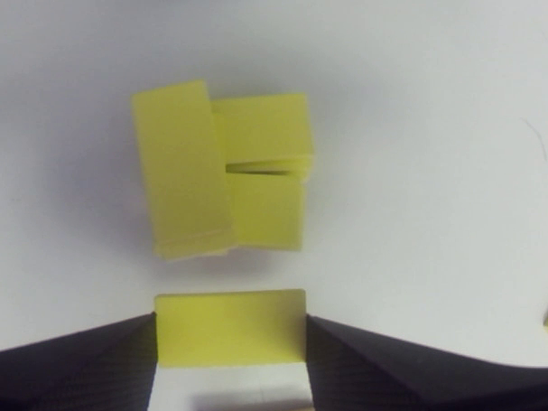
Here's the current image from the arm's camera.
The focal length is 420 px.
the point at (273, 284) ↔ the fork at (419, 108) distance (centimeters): not in the image
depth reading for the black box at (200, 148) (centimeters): no black box in view
depth of the point at (374, 354) (centimeters): 8.9
